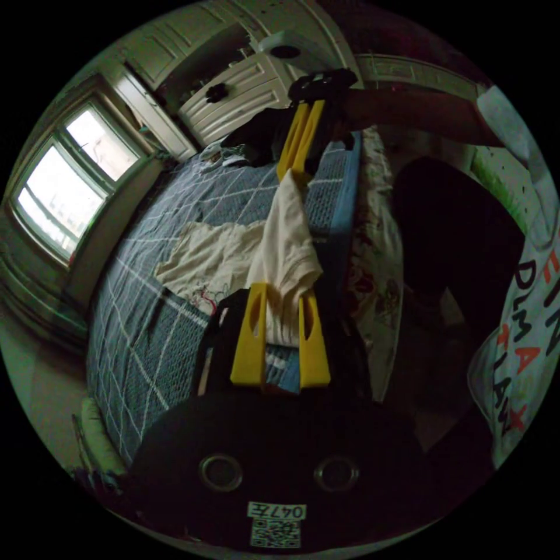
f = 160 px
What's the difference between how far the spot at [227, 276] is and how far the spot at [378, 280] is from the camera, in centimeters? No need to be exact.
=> Approx. 10 centimeters.
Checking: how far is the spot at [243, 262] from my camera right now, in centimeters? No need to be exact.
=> Approx. 36 centimeters.
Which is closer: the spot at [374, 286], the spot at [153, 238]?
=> The spot at [374, 286].
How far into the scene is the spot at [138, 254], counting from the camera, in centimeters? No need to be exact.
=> Approx. 83 centimeters.
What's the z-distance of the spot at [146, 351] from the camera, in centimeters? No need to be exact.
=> Approx. 40 centimeters.
